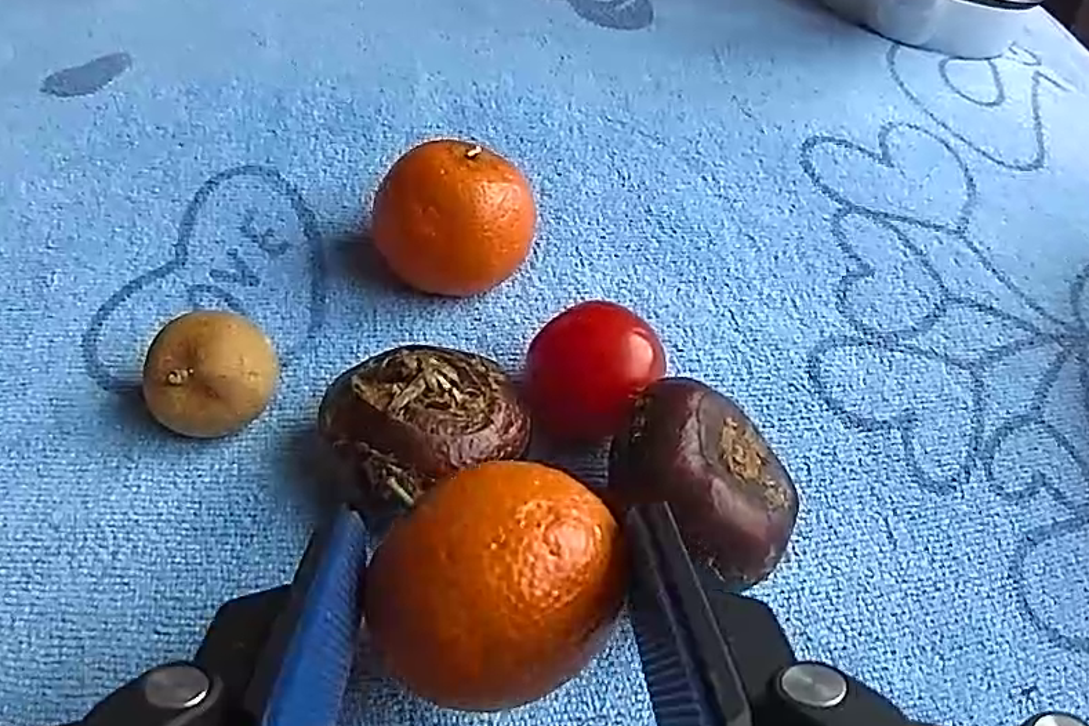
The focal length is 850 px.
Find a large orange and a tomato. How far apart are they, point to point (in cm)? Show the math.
Large orange: pixel (498, 583), depth ≈ 10.5 cm
Tomato: pixel (598, 352), depth ≈ 17.1 cm
Difference in the image plane ≈ 3.3 cm
Depth difference = 17.1 - 10.5 = 6.6 cm
Total distance = √(difference in the image plane² + depth difference²) = √(3.3² + 6.6²) = 7.4 cm
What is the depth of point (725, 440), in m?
0.151
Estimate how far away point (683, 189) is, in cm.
24.8
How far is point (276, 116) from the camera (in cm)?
25.5
